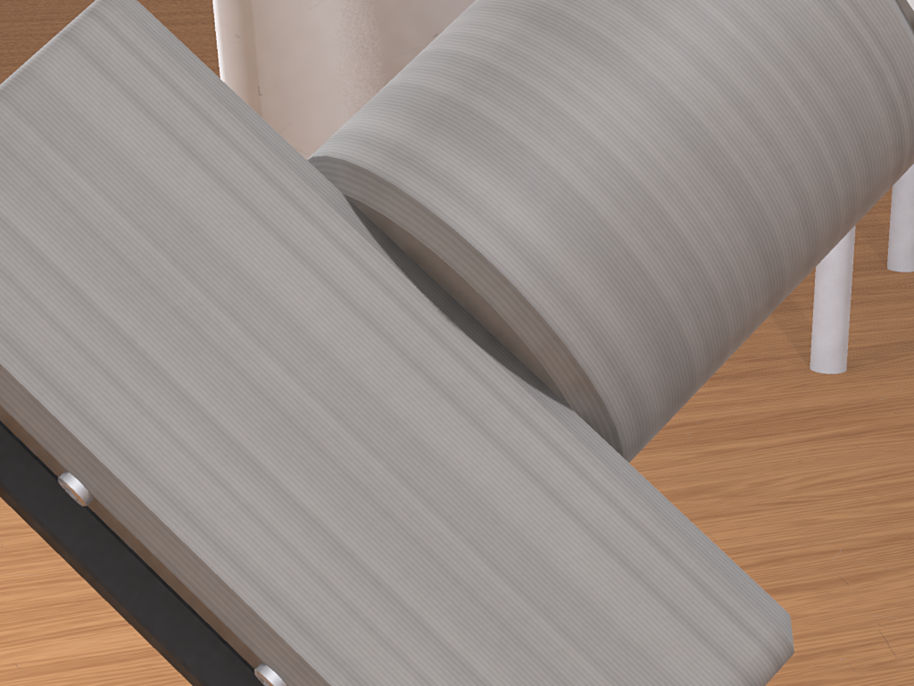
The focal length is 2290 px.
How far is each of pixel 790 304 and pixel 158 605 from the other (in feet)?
5.663

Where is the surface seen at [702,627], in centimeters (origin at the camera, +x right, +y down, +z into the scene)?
(3.0, 3.5, 28.2)

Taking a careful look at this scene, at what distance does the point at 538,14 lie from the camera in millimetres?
299

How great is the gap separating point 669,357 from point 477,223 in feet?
0.105

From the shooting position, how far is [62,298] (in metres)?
0.284

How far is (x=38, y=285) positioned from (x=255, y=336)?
2.8cm

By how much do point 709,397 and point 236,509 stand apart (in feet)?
4.697

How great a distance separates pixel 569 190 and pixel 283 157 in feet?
0.122

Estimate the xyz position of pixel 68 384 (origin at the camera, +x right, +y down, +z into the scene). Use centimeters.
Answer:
(-4.8, 0.5, 28.2)

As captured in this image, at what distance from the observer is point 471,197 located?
0.935ft

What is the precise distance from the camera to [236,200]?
0.290 m

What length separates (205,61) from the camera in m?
3.395

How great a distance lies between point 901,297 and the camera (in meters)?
2.014

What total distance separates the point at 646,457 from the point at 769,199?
1.260m

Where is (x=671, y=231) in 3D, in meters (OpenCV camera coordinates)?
(0.027, -0.014, 0.290)

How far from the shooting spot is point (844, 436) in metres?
1.607

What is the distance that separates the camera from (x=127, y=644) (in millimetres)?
1217

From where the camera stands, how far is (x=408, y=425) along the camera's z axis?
11.22 inches
